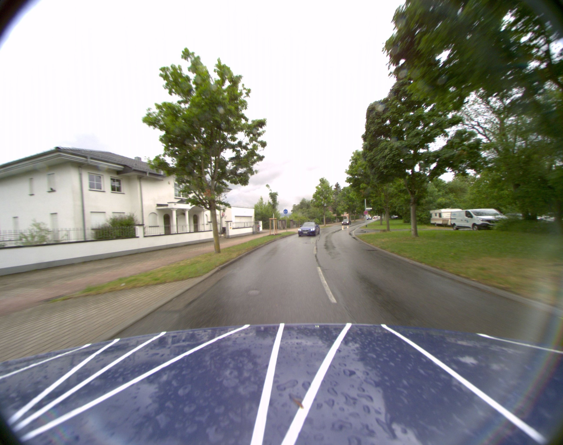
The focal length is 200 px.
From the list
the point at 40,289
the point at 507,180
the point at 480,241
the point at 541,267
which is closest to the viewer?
the point at 541,267

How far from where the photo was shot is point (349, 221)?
4829cm

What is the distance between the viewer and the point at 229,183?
11942 millimetres

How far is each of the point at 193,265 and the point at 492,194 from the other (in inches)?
1783

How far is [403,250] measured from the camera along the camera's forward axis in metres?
9.05

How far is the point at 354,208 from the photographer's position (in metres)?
75.2

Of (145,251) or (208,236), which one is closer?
(145,251)

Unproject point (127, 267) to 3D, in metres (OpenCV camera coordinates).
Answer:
(-7.06, 1.95, 9.00)

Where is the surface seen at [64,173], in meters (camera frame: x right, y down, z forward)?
(-15.22, -3.55, 13.80)

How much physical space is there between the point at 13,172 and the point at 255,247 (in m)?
19.7

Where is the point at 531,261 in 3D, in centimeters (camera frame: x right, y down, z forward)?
(738, 110, 586)

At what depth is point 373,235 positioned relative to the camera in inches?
672

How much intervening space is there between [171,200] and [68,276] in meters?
12.9

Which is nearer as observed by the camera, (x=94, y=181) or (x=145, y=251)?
(x=145, y=251)

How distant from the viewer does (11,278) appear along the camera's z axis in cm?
769

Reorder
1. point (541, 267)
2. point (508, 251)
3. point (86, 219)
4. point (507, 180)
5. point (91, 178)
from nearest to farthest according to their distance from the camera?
point (541, 267) < point (508, 251) < point (507, 180) < point (86, 219) < point (91, 178)

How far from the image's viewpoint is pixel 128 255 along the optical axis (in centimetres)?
1161

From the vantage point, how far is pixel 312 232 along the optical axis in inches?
857

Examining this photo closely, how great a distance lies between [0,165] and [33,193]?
403 cm

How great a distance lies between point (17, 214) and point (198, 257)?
18338 mm

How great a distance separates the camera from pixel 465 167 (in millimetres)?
12125

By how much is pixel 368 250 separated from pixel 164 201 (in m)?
18.4

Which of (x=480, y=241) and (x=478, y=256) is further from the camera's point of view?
(x=480, y=241)
